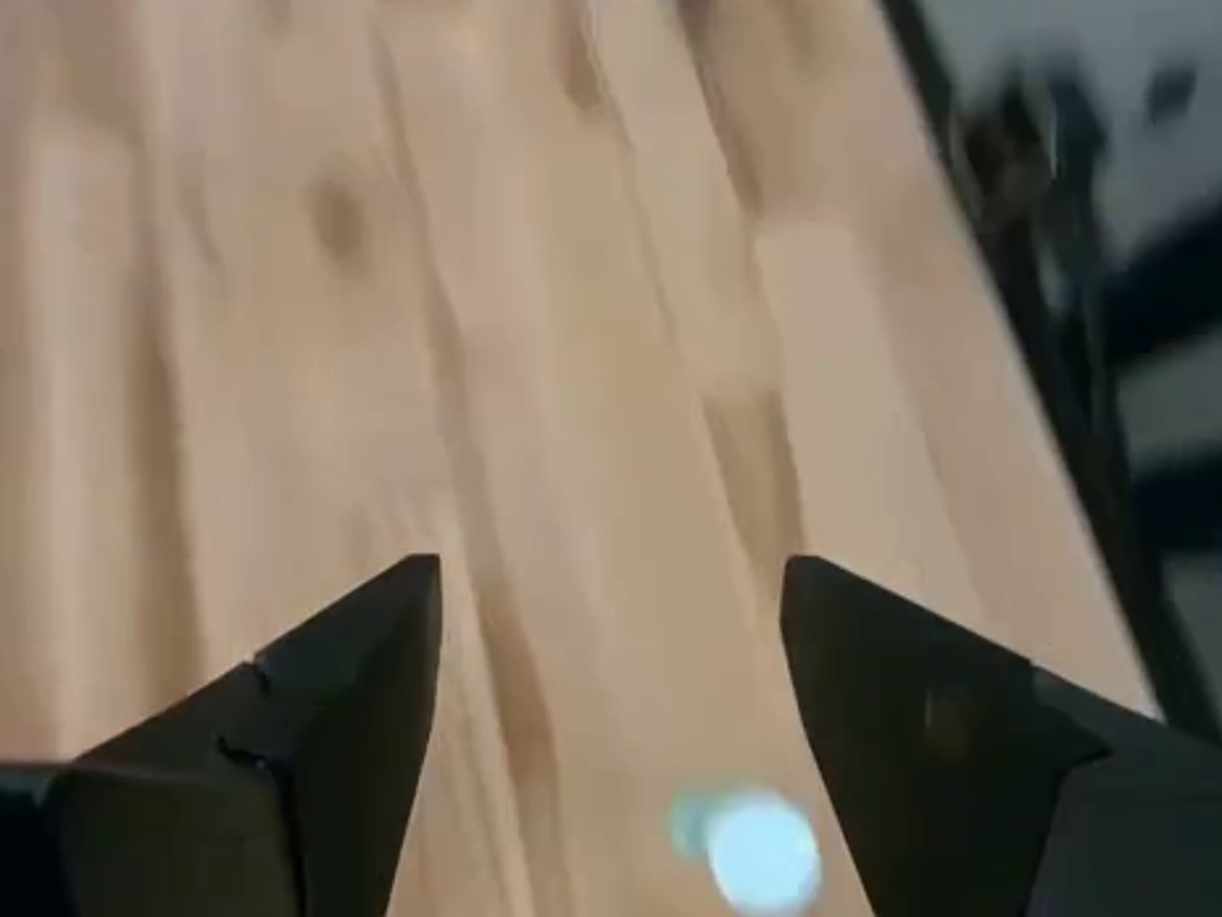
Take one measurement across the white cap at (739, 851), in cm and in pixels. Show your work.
True span ≈ 4.7 cm
Edges: (678, 851), (817, 851)
Span in the image = 817 - 678 = 139 px
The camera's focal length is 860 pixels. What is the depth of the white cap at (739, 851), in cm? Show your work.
Distance from the camera = focal length × true span / span in the image = 860 × 4.7 / 139 = 29.1 cm
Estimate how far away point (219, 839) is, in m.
0.046
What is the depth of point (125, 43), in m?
0.343
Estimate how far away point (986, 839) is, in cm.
6.8
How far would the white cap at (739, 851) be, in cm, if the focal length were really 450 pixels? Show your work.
Distance from the camera = focal length × true span / span in the image = 450 × 4.7 / 139 = 15.2 cm
